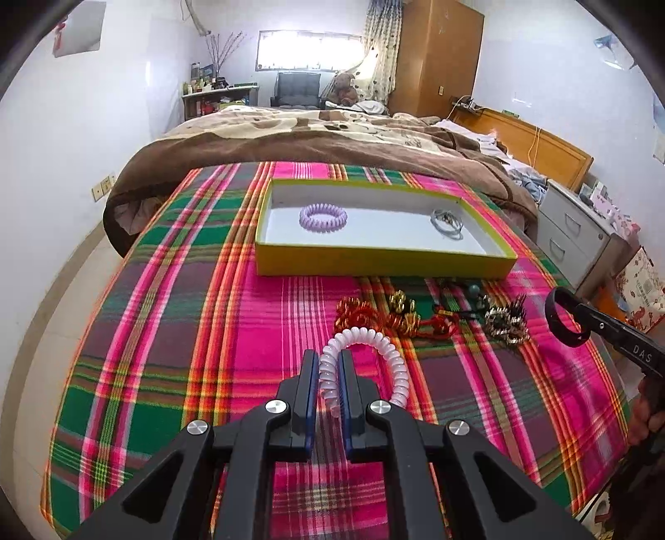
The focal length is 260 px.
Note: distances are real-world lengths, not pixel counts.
Query: Work out how far pixel (277, 114) is from pixel (229, 277).
Result: 1339 millimetres
Query: What's the distance from my viewpoint to pixel (272, 313)?
Result: 190 millimetres
Query: I want the one farther from the camera, pixel (530, 207) or pixel (277, 114).
Result: pixel (277, 114)
Query: So how much further back is pixel (517, 132) than pixel (328, 435), then?
Result: 1027 millimetres
Query: what is distance of pixel (229, 277) to the camera
Result: 210 millimetres
Query: Compute the depth of pixel (344, 207) in camera coordinates.
Result: 319 millimetres
